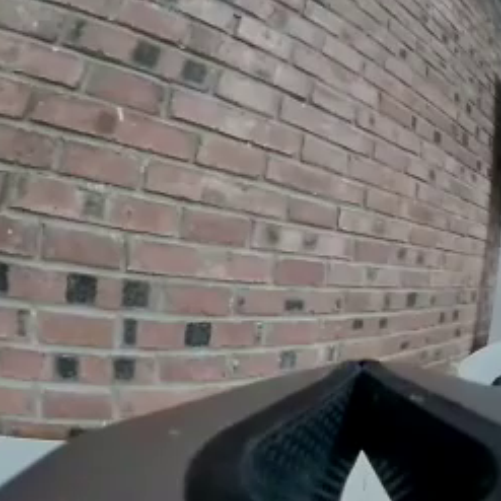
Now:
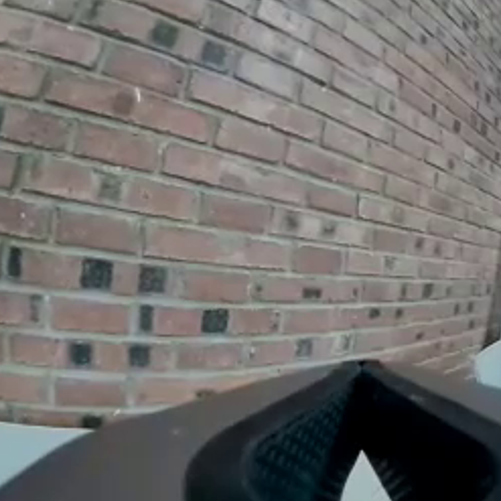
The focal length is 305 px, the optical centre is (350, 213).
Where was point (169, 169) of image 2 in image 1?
[151, 186]
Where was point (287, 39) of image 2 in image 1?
[266, 57]
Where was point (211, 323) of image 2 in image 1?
[195, 336]
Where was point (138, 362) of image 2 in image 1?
[123, 375]
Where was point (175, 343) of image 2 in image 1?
[159, 356]
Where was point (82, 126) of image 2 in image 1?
[66, 145]
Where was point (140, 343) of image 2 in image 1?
[125, 357]
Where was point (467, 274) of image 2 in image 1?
[451, 283]
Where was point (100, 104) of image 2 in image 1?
[84, 123]
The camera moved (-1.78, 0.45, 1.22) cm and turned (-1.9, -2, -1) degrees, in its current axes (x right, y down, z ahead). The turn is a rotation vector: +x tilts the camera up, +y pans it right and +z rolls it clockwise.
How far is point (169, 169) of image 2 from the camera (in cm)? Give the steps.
Match in image 1: (151, 186)
Lens distortion: too large to triangulate
Depth by eye: about 39.4 cm
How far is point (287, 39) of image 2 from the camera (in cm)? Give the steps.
Match in image 1: (266, 57)
Lens distortion: too large to triangulate
Depth by eye: about 49.4 cm
